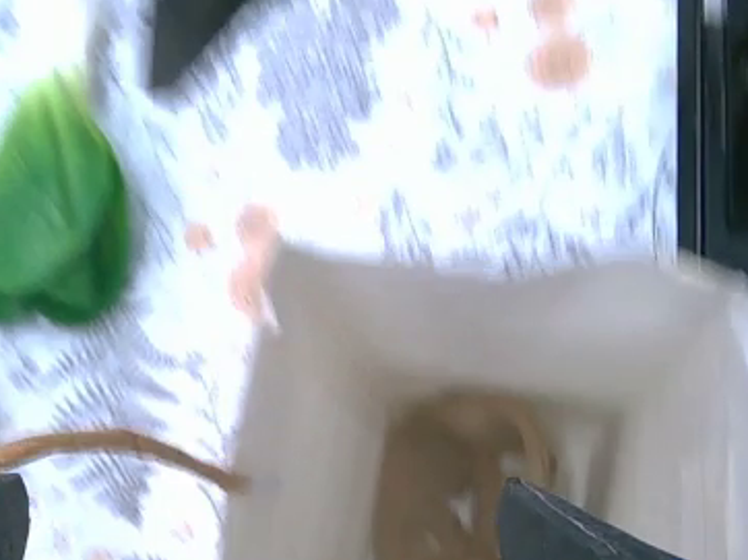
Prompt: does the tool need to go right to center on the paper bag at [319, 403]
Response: yep

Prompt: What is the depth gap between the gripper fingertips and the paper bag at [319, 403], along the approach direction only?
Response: 10.4 centimetres

